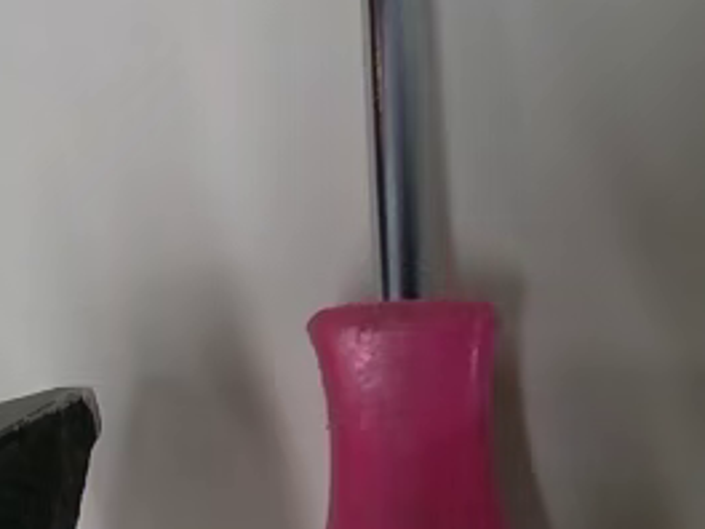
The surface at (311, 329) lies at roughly 4.1 in from the camera.
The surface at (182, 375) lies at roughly 4.3 in from the camera.
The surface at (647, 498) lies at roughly 4.0 in from the camera.
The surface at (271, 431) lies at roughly 4.2 in from the camera.
